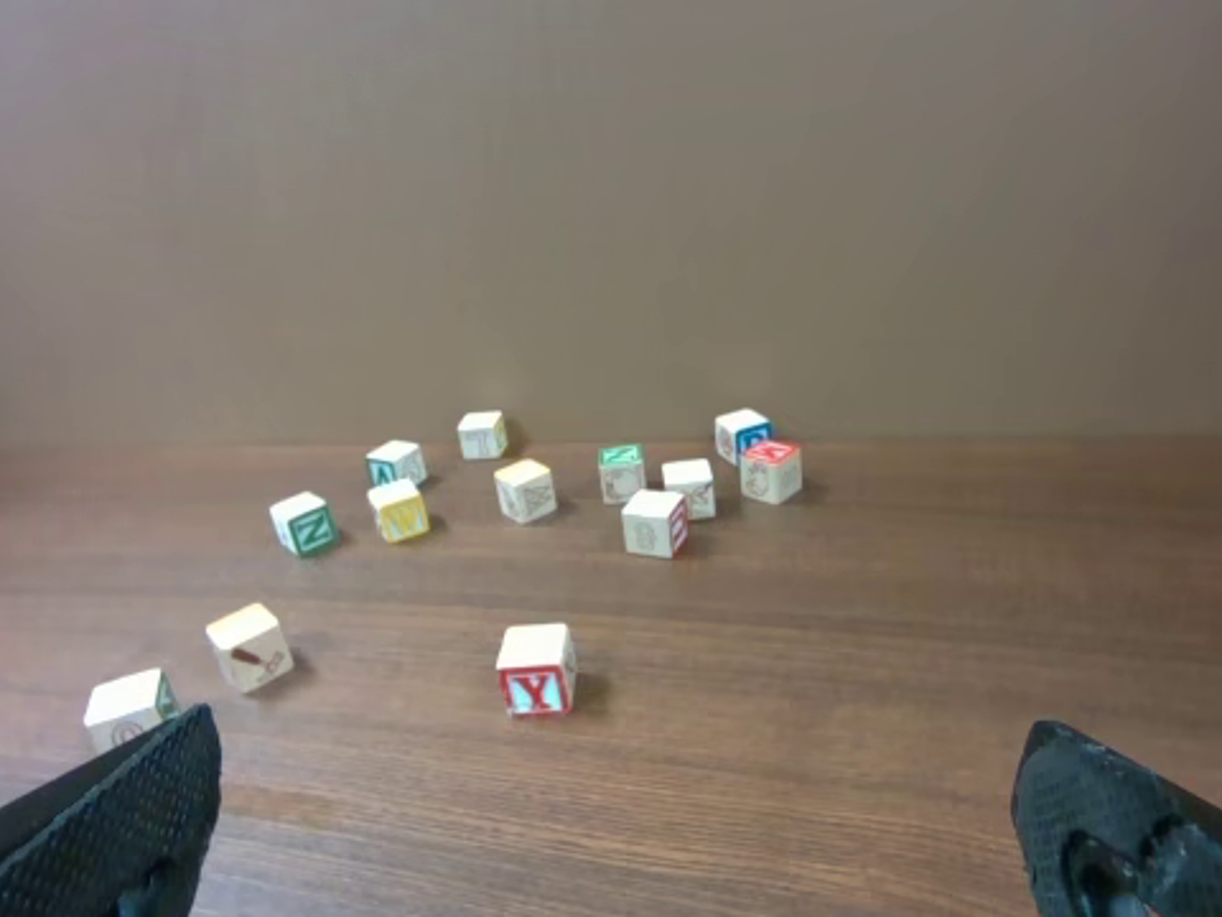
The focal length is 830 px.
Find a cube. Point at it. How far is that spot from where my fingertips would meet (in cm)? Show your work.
Where the fingertips would meet: pixel (616, 758), depth ≈ 9.5 cm
Cube: pixel (538, 650), depth ≈ 38.1 cm
Ahead = object depth - fingertip depth = 38.1 - 9.5 = 28.6 cm
Right of the fingertips ≈ -3.7 cm
Down from the fingertips ≈ 5.5 cm
Total distance = √(ahead² + right² + down²) = √(28.6² + (-3.7)² + 5.5²) = 29.4 cm
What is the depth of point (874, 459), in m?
0.583
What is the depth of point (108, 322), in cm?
75.2
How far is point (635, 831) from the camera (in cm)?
31.9
